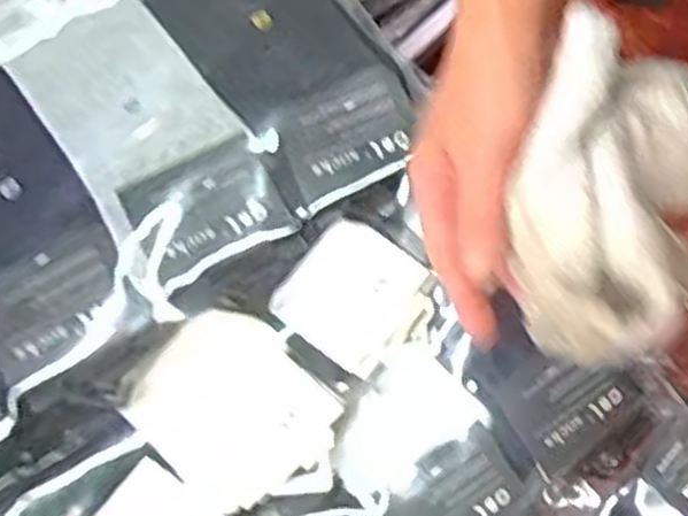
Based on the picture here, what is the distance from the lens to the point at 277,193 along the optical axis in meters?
0.48

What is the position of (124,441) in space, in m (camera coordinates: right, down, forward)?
(-0.103, 0.091, 0.489)

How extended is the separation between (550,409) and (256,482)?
159 mm

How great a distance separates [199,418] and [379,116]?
0.18 metres

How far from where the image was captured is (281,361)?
0.49m

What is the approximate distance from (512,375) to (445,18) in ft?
0.78

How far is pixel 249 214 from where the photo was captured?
0.48 m

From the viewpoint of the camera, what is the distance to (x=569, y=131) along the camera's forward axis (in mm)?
339

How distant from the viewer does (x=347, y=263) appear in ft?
1.59

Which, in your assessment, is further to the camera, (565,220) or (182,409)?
(182,409)

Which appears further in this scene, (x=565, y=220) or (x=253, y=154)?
(x=253, y=154)

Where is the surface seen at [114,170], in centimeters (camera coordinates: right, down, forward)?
(-11.1, -4.6, 49.2)

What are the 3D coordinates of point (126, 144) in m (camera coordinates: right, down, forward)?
(-0.107, -0.061, 0.497)

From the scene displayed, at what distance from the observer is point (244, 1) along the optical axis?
19.97 inches

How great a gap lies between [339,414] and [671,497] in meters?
0.20

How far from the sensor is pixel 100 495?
489mm

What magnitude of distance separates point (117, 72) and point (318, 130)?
11.6 cm

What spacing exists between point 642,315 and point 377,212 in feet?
0.64

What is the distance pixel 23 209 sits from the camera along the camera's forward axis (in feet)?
1.66

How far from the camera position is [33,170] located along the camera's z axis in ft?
1.68
